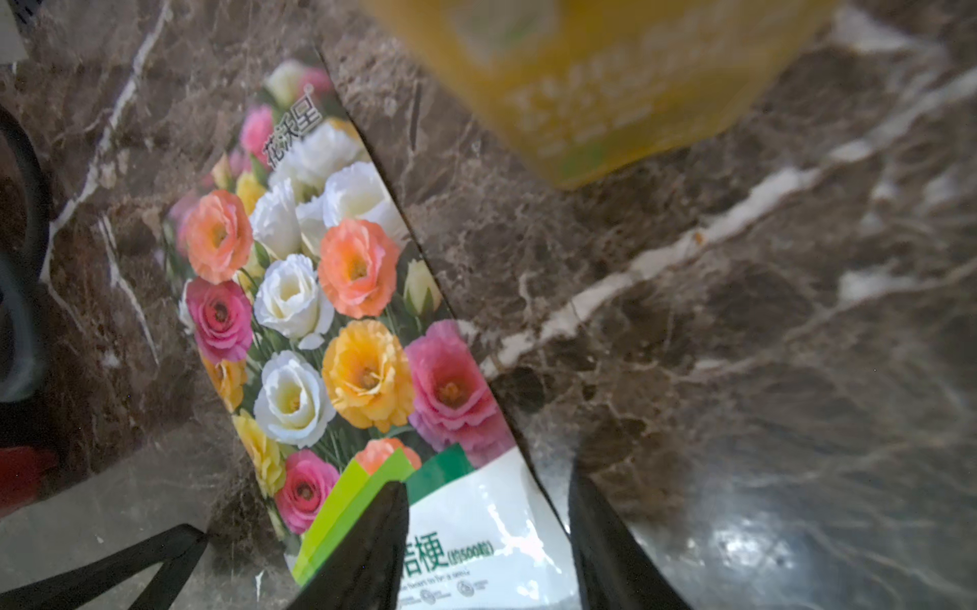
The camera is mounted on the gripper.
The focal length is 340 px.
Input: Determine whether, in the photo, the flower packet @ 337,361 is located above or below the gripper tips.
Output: In the photo, the flower packet @ 337,361 is above the gripper tips.
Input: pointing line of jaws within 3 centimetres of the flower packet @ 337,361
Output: No.
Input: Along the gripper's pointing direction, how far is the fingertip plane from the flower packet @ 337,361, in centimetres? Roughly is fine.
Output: Roughly 4 centimetres ahead of the tips.
